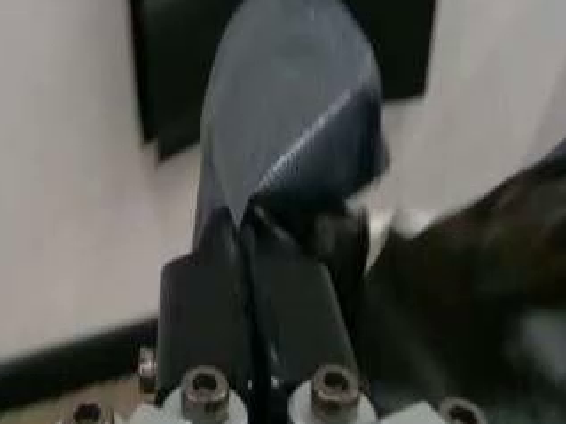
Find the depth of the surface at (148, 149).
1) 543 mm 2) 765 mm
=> 1)
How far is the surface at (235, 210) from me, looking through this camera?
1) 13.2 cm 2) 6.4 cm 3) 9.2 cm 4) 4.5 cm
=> 1)
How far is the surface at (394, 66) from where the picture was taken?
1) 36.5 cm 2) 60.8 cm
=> 2)
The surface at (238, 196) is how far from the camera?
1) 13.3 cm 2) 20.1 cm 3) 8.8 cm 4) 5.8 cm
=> 1)
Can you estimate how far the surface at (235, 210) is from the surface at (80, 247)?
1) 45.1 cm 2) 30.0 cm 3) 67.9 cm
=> 1)
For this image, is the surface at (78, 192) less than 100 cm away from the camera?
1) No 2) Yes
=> 2)
